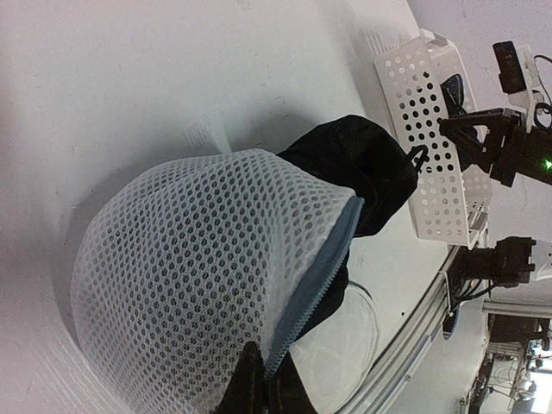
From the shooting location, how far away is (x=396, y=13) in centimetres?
43.3

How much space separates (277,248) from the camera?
0.096 metres

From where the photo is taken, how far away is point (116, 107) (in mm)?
167

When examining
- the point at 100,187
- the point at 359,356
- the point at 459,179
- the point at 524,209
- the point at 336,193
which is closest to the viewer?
the point at 336,193

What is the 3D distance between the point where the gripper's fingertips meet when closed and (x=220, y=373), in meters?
0.025

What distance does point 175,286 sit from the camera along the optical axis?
112mm

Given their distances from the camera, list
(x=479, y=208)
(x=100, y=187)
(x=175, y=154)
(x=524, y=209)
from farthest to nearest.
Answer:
(x=524, y=209)
(x=479, y=208)
(x=175, y=154)
(x=100, y=187)

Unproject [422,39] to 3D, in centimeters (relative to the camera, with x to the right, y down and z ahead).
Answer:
(18.5, -19.7, 28.6)

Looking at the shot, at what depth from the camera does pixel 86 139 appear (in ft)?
0.509

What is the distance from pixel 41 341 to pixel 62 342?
1.4 cm

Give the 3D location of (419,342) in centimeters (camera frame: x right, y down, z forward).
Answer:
(23.0, 21.4, 37.6)

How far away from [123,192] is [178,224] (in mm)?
47

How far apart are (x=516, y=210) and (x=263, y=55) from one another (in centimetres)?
67.0

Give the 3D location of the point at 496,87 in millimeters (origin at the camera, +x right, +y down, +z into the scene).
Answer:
(481, -243, 461)

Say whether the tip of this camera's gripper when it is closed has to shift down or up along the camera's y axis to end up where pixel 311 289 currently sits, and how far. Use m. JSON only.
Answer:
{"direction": "up", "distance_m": 0.028}

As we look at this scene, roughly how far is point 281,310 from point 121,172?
139 mm

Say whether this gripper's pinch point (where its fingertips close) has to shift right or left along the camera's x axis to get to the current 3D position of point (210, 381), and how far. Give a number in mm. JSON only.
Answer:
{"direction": "left", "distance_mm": 22}

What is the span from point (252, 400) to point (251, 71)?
0.768 feet

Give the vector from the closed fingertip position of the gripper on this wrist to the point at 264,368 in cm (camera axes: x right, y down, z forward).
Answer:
(0.0, -0.6, -1.9)

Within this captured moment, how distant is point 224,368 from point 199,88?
0.603 ft

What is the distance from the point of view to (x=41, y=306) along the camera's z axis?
13.1cm

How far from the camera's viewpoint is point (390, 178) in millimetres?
224

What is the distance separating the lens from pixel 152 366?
0.361ft

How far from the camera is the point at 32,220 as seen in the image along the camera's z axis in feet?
0.436

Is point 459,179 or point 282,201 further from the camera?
point 459,179

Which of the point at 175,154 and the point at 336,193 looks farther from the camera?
the point at 175,154

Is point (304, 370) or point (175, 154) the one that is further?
point (304, 370)
